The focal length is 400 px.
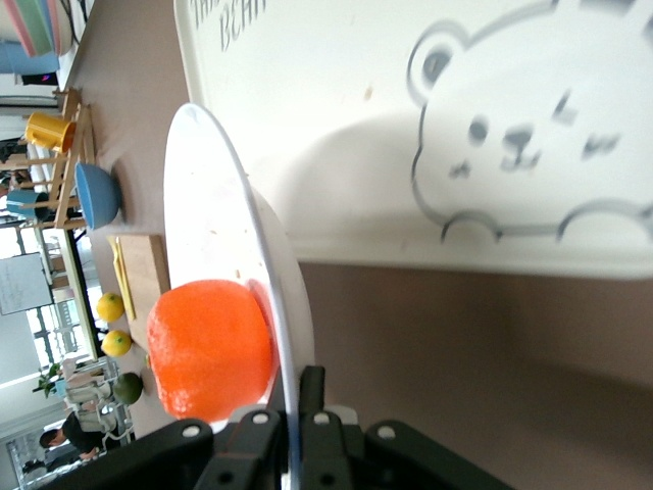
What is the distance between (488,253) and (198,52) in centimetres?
33.9

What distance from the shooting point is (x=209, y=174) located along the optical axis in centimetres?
24.7

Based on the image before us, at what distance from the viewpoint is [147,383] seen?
94.6cm

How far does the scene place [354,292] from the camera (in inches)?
10.56

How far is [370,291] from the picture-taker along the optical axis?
25.5 cm

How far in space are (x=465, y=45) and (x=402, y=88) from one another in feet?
0.126

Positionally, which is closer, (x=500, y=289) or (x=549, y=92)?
(x=549, y=92)

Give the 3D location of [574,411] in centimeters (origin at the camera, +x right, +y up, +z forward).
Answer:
(10.6, -7.1, 16.8)

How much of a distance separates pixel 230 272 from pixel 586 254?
194 mm

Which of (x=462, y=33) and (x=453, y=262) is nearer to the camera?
(x=462, y=33)

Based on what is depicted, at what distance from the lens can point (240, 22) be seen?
1.017ft

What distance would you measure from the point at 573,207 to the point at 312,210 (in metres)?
0.169

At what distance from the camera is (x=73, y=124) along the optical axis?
2.725 feet

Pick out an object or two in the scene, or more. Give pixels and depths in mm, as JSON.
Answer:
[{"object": "plate", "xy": [219, 225], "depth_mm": 257}, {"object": "orange", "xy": [209, 348], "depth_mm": 192}, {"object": "tray", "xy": [429, 123], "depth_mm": 195}]

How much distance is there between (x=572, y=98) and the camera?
14.5 centimetres

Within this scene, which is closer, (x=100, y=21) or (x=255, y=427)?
(x=255, y=427)

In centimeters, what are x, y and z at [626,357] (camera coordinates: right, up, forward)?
(11.4, -4.3, 15.0)

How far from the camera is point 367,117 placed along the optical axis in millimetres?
226
